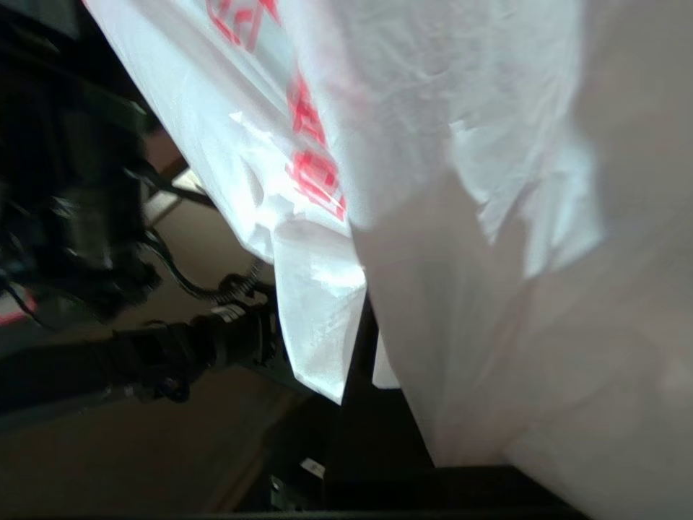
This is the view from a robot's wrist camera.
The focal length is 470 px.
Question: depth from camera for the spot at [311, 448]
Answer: It's 37.7cm away.

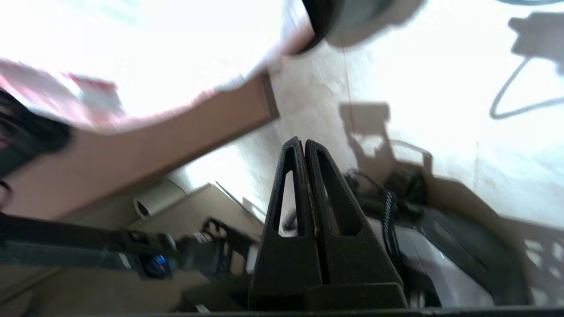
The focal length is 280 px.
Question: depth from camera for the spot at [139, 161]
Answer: It's 72.8cm away.

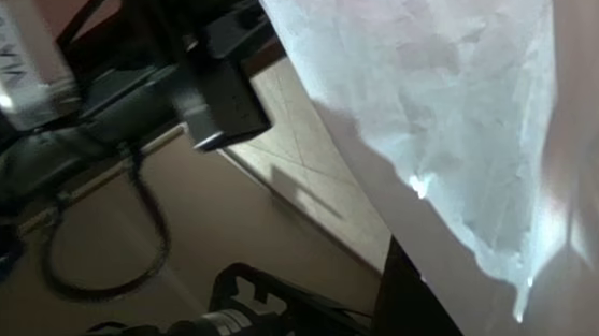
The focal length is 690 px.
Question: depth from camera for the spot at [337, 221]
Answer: It's 142.3cm away.

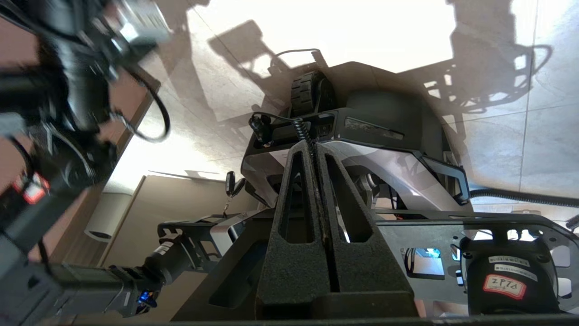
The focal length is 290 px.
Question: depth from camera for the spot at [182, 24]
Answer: It's 70.2cm away.

